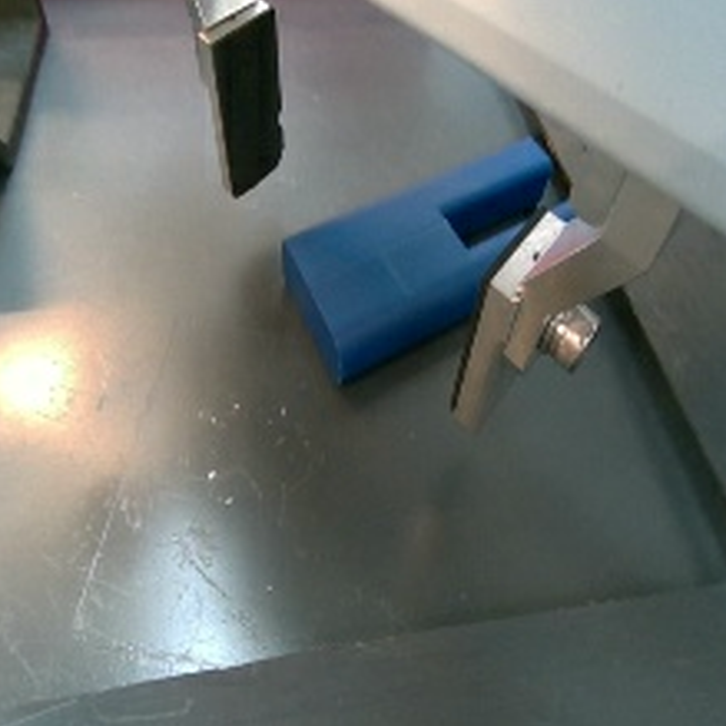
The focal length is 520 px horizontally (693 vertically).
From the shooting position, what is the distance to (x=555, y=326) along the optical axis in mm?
116

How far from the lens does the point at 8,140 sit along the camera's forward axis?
181 mm

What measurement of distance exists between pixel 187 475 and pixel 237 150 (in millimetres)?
83

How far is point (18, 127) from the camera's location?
190 mm

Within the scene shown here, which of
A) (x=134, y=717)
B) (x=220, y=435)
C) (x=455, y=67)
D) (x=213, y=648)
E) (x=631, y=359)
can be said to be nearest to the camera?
(x=134, y=717)

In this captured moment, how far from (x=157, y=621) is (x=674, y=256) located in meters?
0.164

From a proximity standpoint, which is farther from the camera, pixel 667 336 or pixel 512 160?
pixel 512 160

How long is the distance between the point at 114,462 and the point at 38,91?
5.71 inches

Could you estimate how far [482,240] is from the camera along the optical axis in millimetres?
186

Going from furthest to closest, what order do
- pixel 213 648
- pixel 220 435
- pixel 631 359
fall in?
pixel 631 359
pixel 220 435
pixel 213 648

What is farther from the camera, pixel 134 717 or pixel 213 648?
pixel 213 648

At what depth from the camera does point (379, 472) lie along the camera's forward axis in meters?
0.141

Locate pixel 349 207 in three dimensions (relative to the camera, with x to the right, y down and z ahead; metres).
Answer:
(-0.005, -0.043, 0.190)

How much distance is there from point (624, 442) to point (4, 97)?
0.781 ft

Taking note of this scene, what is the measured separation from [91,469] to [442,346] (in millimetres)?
105

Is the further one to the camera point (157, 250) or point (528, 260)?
point (157, 250)

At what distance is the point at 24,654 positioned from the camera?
0.111 m

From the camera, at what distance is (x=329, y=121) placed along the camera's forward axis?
0.214 metres

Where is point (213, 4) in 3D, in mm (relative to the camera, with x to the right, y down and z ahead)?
(-43, -77, 145)

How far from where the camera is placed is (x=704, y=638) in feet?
0.359

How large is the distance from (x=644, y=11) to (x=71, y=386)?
0.483 ft

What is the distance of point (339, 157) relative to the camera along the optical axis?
7.99 inches

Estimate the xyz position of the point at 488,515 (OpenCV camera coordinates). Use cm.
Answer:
(3.3, 3.0, 13.9)
